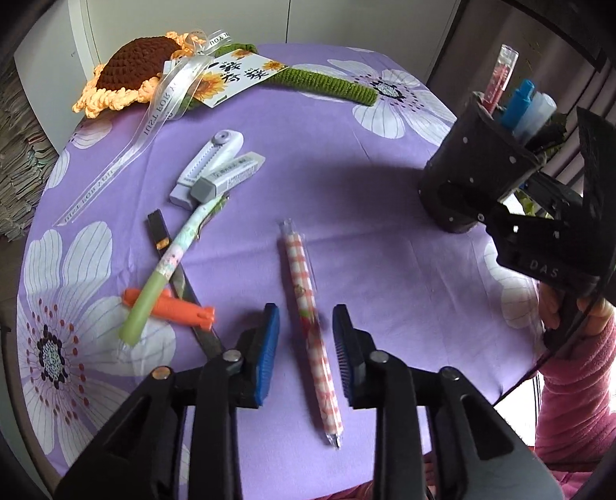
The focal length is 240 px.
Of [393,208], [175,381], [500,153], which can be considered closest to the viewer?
[175,381]

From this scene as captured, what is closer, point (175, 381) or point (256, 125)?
point (175, 381)

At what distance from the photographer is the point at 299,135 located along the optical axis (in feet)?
0.648

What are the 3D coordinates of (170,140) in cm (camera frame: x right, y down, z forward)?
(-13.1, -10.4, 18.1)

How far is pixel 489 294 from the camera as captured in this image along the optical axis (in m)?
0.151

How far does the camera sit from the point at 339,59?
30.9cm

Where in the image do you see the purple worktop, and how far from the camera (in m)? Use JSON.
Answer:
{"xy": [366, 200], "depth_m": 0.173}

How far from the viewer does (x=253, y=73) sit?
20.2cm

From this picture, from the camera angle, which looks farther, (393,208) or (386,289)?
(393,208)

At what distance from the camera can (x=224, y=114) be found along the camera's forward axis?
0.203 metres

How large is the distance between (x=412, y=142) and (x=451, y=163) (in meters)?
0.099

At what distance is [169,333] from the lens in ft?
0.381

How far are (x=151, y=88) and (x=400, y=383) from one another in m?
0.337

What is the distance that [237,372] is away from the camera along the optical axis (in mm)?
72

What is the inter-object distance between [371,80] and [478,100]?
0.751ft

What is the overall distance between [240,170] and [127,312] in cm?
12.3

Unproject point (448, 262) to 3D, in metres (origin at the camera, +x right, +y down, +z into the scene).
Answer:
(0.106, 0.010, 0.158)

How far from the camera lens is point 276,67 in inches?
8.19

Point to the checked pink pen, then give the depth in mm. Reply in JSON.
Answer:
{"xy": [311, 328], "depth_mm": 126}
